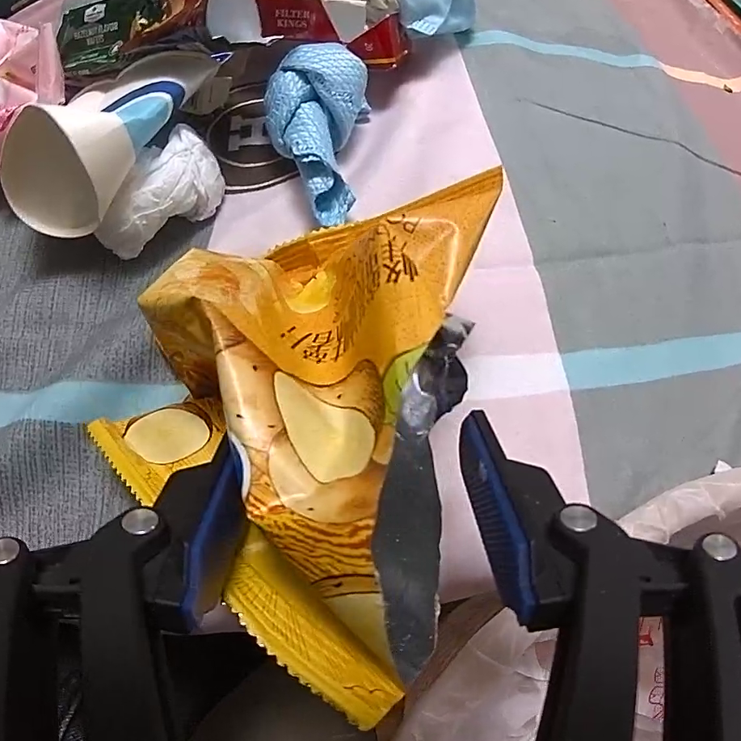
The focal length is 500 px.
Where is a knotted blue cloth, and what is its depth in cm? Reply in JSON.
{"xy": [317, 107], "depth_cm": 19.4}
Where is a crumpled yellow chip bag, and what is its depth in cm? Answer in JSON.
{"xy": [322, 341], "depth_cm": 11.6}
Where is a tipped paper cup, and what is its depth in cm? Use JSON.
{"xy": [63, 171], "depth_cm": 14.8}
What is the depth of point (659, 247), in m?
0.197
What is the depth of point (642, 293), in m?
0.184
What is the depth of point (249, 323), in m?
0.114
